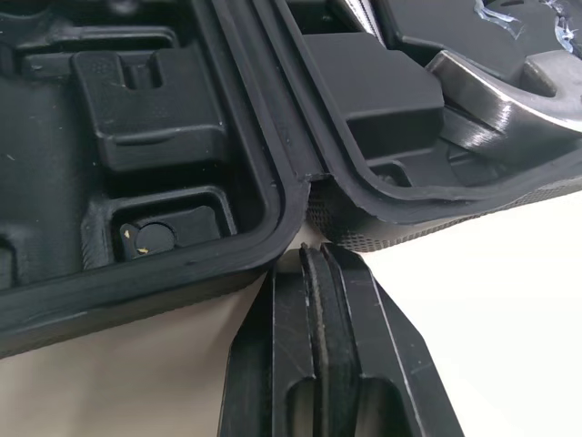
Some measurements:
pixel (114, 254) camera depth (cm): 8
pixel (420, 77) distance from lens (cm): 11
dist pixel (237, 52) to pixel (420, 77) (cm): 5
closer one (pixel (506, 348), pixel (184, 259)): pixel (184, 259)
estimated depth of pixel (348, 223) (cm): 8
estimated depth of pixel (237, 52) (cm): 9
